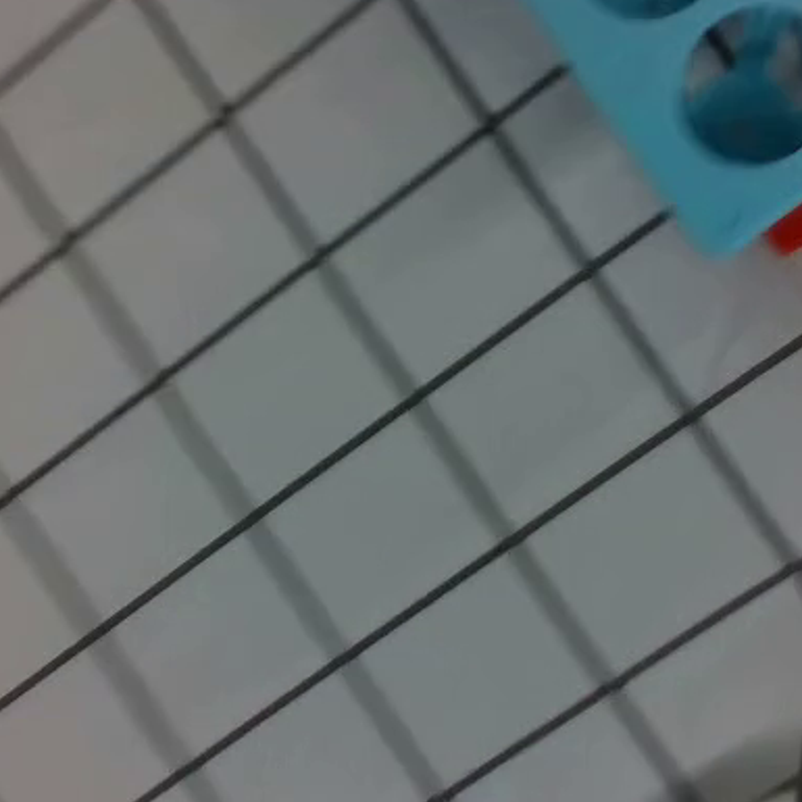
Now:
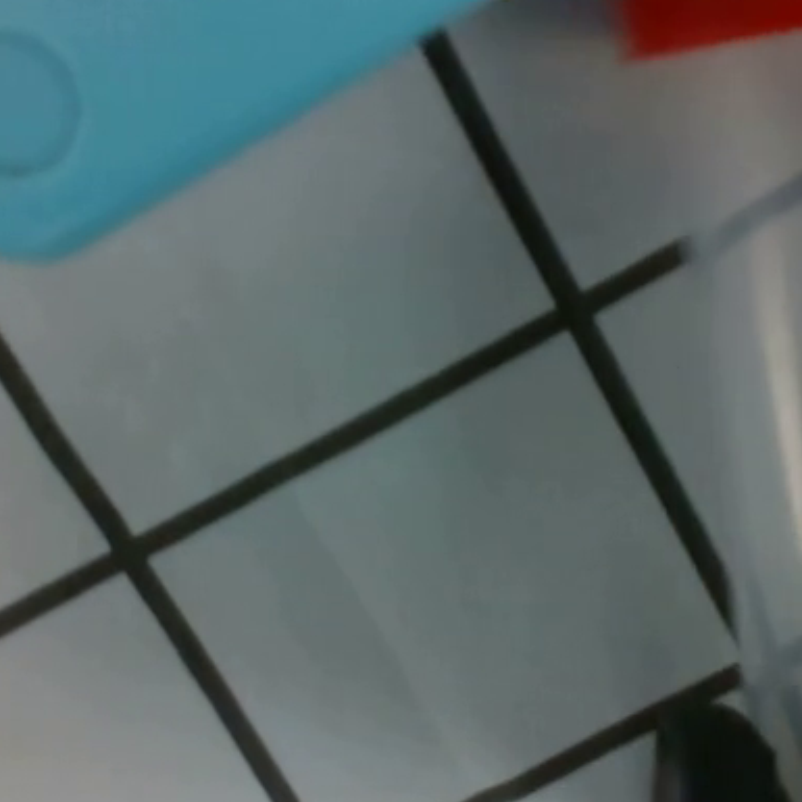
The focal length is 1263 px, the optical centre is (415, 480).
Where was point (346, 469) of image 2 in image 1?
[754, 402]
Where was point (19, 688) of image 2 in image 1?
[610, 523]
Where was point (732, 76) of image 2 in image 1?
out of view
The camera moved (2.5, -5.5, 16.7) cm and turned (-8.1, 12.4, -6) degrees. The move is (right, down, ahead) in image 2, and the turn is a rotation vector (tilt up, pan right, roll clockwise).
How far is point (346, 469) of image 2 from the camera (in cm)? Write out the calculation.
Match in image 1: (754, 402)
Lens distortion: small
Without the rotation = (754, 402) rotated by (8.1, -12.4, 6) degrees = (492, 247)
Shift in y = 247 − 469 = -222 px
Pixels from centre = 247 − 480 = -233 px
Depth = (focal length × move down − pixels from centre × move ahead) / shift = (1263 × (-5.5) − (-233) × 16.7) / (-222) = (-6946.5 − (-3891.1)) / (-222) = -3055.4 / (-222) = 13.8 cm
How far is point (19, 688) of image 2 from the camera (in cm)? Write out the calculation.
Match in image 1: (610, 523)
Lens distortion: small
Without the rotation = (610, 523) rotated by (8.1, -12.4, 6) degrees = (339, 350)
Shift in y = 350 − 688 = -338 px
Pixels from centre = 350 − 480 = -130 px
Depth = (focal length × move down − pixels from centre × move ahead) / shift = (1263 × (-5.5) − (-130) × 16.7) / (-338) = (-6946.5 − (-2171)) / (-338) = -4775.5 / (-338) = 14.1 cm
